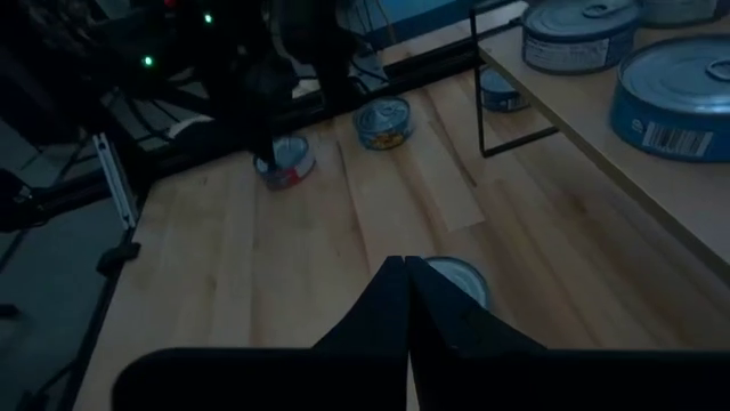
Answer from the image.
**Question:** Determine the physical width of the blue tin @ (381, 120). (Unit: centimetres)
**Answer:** I'd say 7.8 cm.

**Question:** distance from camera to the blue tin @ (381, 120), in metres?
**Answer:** Around 0.529 m.

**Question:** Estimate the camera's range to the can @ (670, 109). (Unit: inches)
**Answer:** 7.8 in or so.

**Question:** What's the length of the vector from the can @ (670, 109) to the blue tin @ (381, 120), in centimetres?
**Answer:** Around 36.7 cm.

